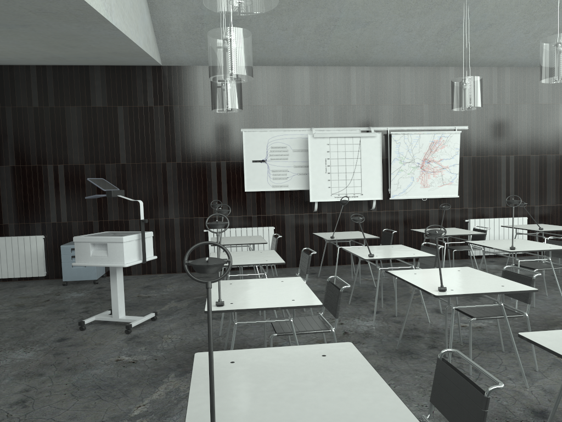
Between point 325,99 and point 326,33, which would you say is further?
point 325,99

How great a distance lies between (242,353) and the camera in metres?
2.10

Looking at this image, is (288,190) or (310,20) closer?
(310,20)

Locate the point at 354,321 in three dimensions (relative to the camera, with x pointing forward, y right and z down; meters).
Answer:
(4.83, 0.73, 1.09)

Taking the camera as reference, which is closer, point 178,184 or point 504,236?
point 178,184

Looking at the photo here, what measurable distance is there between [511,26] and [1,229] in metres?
8.16

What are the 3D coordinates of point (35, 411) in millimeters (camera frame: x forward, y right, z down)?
(3060, -1544, 1261)

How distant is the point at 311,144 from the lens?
7671 millimetres

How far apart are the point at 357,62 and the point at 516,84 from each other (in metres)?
2.83

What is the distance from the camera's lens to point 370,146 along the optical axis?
25.6 feet

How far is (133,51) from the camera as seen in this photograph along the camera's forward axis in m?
5.78

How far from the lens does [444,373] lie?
190cm

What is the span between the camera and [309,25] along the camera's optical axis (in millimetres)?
6814

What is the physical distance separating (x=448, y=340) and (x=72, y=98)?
6.30 meters

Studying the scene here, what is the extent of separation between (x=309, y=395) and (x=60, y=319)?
4310mm

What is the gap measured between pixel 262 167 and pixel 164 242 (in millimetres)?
1943

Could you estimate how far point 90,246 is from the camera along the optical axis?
4619mm

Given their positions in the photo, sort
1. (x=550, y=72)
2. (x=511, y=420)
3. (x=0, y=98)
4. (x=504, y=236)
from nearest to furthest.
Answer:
(x=511, y=420), (x=550, y=72), (x=0, y=98), (x=504, y=236)

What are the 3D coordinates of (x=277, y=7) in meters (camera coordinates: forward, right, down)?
(6.40, -0.04, -2.68)

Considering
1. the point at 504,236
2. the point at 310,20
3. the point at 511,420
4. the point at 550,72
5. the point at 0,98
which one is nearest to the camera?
the point at 511,420

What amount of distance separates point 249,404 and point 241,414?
0.07 metres

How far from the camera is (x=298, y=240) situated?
7.95 meters

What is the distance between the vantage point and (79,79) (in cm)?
742
